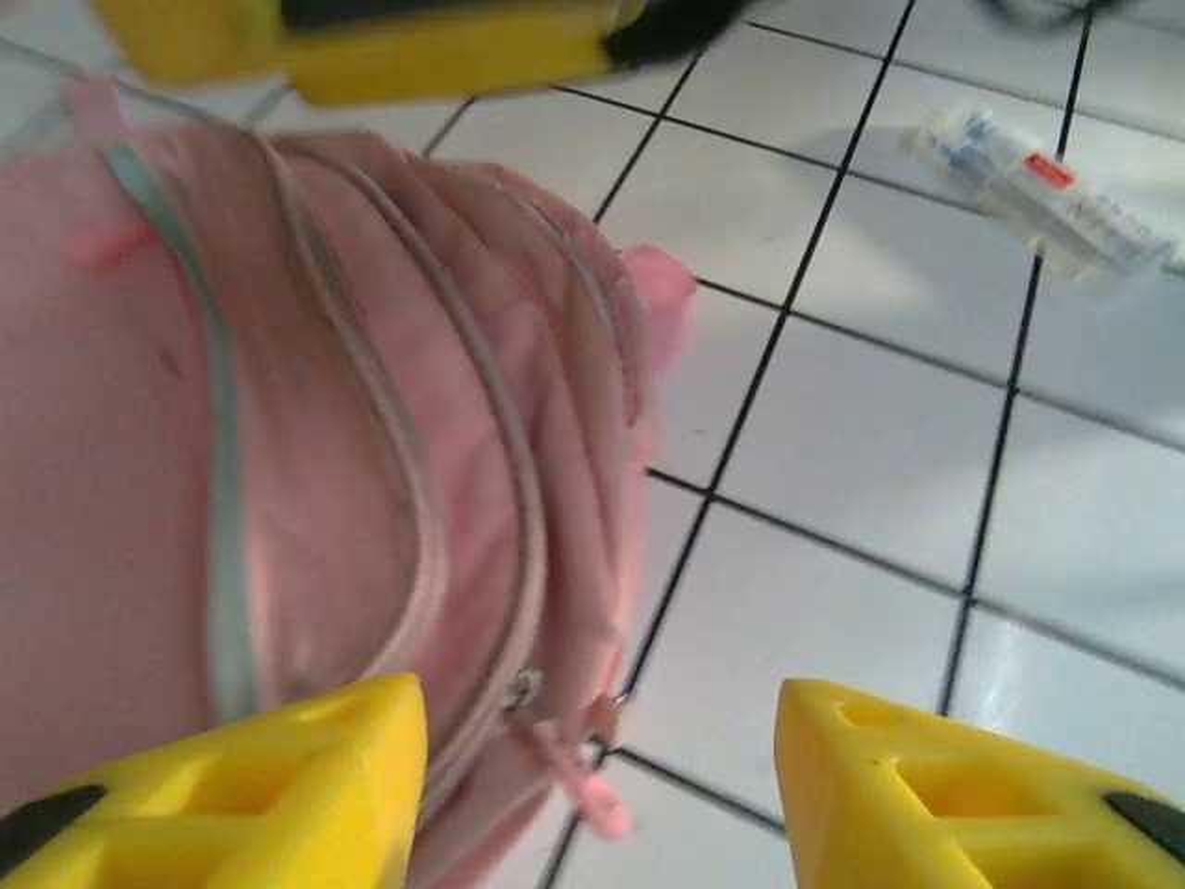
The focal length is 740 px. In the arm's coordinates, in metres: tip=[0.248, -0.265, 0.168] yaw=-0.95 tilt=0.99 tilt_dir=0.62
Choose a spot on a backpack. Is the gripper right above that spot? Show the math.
Backpack: pixel (326, 378)
Spot straight below the gripper: (596, 811)
Gap right in the image ≈ -0.072 m
Gap up in the image ≈ 0.097 m
Image right, in the arm's axes = (cos(yaw), sin(yaw)) = (cos(-0.95), sin(-0.95)) = (0.582, -0.813)
Image up, in the arm's axes = (-sin(yaw), cos(yaw)) = (0.813, 0.582)
Move = gap right × image right + gap up × image up = -0.072 × (0.582, -0.813) + 0.097 × (0.813, 0.582) = (0.037, 0.115) m
Target = tip + move = (0.248, -0.265) + (0.037, 0.115) = (0.285, -0.150) m
Length of the move = √(0.037² + 0.115²) = 0.121 m
Lined up (within 0.02 m)? 0.121 ≥ 0.02, so no
